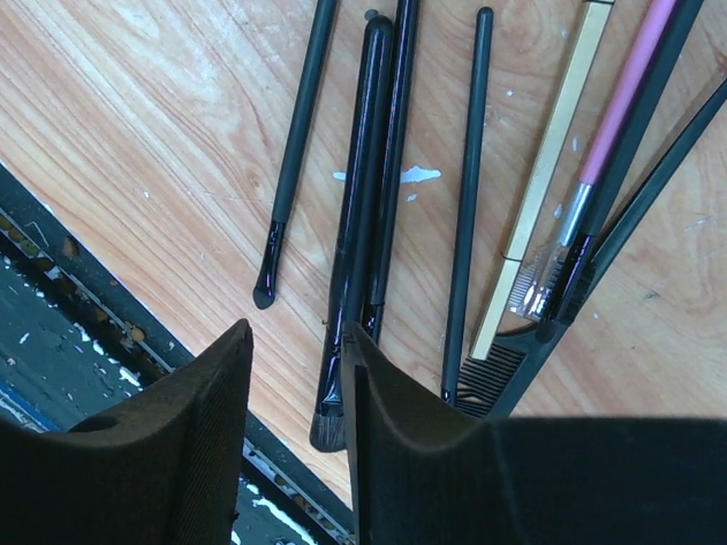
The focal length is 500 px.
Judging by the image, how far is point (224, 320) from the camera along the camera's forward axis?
0.20 m

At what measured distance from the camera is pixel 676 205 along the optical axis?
0.16 m

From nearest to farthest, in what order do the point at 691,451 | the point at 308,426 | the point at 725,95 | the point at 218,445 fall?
the point at 691,451 < the point at 218,445 < the point at 725,95 < the point at 308,426

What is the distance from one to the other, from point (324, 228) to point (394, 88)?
0.05 meters

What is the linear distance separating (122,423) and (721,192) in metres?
0.17

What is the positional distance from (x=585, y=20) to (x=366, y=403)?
11.5cm

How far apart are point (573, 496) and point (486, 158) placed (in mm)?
137

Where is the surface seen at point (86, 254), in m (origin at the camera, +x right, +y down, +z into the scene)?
(-0.123, -0.008, 0.209)

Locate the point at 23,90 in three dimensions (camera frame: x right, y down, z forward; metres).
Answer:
(-0.117, -0.063, 0.160)

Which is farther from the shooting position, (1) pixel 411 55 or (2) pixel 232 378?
(1) pixel 411 55

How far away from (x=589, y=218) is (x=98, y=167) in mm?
165

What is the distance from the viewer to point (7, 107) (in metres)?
0.16

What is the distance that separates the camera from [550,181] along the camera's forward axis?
15.2 centimetres

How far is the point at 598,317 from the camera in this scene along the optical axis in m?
0.18

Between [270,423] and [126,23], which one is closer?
[126,23]

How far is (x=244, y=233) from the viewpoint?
17.6 cm

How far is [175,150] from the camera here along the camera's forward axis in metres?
0.16

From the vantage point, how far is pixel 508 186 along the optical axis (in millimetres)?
160

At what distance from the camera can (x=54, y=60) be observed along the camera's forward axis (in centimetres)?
15.4

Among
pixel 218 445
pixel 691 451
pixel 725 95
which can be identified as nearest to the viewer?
pixel 691 451

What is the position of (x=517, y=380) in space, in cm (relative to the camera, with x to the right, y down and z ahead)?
(5.7, 4.0, 19.0)

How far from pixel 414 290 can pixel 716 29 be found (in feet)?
0.36

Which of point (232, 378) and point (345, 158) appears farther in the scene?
point (345, 158)
